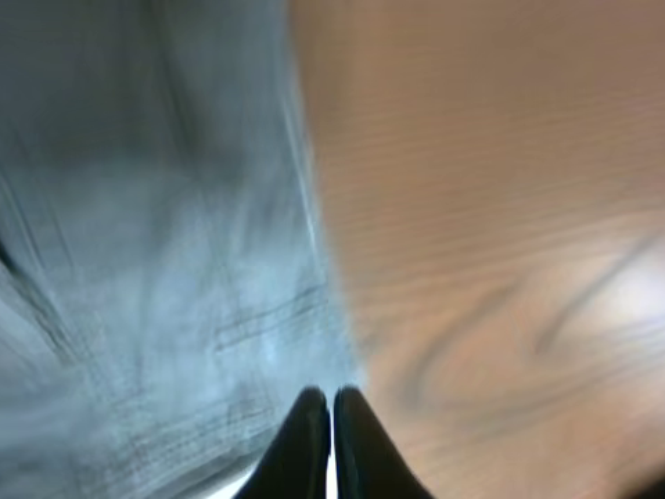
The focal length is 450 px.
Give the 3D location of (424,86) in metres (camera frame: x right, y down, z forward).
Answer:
(0.046, -0.081, 0.222)

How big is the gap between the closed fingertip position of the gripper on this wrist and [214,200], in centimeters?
12.4

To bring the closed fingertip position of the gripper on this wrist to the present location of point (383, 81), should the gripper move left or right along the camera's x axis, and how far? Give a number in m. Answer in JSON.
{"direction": "right", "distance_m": 0.025}

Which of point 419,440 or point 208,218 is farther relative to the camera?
point 419,440

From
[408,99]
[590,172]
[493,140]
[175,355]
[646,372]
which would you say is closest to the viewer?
[175,355]

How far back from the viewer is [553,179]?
262mm

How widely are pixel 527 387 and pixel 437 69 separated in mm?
197

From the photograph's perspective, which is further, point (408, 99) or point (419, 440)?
point (419, 440)

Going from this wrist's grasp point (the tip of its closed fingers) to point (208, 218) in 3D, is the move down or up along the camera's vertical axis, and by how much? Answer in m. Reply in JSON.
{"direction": "up", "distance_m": 0.047}

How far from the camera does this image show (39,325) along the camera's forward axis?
0.178 meters

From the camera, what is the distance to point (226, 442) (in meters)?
0.214

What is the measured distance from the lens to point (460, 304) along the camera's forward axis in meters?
0.251

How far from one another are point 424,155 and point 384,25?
6.4 centimetres

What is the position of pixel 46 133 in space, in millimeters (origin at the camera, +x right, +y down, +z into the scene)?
(-108, -44, 168)

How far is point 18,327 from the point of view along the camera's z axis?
175 mm

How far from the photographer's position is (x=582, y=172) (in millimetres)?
270

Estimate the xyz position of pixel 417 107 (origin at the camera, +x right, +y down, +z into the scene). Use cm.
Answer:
(4.2, -7.0, 22.3)

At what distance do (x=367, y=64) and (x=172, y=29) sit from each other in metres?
0.086

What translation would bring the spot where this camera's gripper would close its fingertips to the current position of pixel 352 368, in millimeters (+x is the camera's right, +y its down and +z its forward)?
(11, 27, 137)

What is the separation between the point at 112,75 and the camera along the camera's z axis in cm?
17.3

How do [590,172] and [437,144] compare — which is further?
[590,172]

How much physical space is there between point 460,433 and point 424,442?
25mm

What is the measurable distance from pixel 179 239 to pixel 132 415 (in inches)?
3.17

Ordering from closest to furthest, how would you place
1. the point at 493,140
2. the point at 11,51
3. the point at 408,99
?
1. the point at 11,51
2. the point at 408,99
3. the point at 493,140

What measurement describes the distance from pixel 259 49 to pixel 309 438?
16.9cm

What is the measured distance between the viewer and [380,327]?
0.235m

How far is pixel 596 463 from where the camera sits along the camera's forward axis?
318 mm
